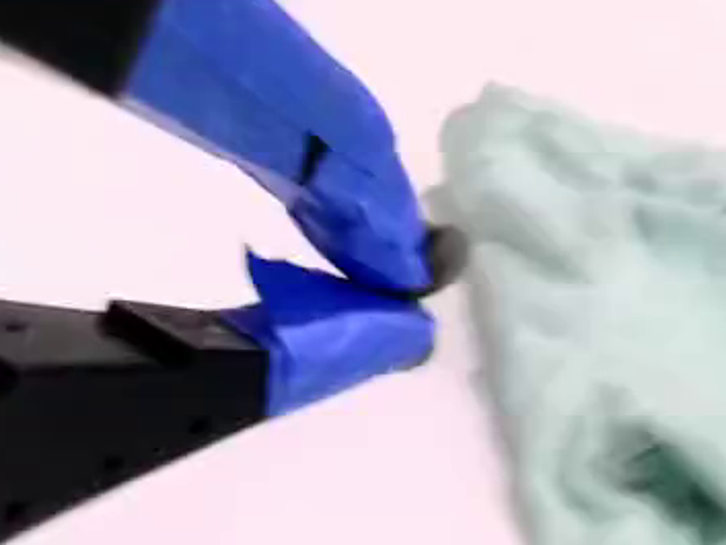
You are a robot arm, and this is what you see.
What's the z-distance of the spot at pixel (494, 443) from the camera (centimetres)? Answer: roughly 18.7 cm
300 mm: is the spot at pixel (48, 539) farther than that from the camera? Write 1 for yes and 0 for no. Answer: 0
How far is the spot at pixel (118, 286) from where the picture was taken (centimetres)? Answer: roughly 26.5 cm
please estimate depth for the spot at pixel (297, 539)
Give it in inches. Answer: roughly 6.6 in
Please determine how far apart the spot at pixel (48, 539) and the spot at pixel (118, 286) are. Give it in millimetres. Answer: roughly 103 mm
